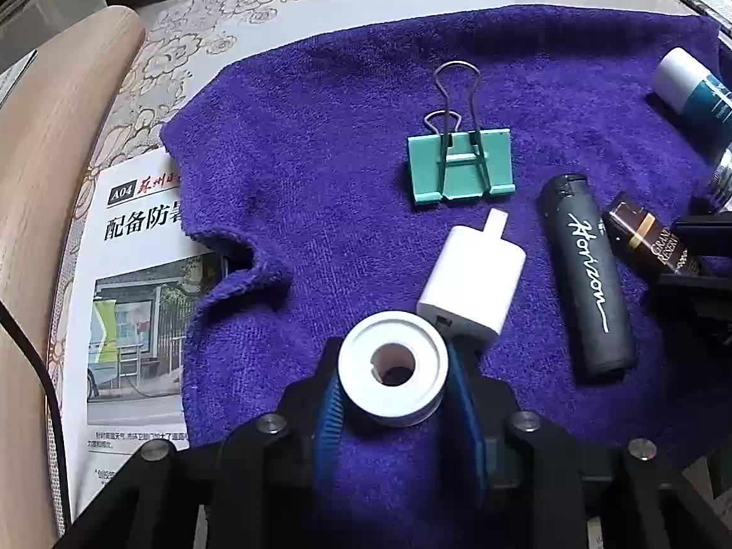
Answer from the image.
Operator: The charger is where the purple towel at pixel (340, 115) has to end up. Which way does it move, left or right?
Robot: right
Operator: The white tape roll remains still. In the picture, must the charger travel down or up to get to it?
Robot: down
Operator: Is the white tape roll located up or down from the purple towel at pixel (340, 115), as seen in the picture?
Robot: down
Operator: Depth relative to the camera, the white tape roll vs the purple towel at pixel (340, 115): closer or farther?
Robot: closer
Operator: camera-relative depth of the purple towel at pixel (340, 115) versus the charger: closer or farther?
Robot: farther
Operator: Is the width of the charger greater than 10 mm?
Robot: Yes.
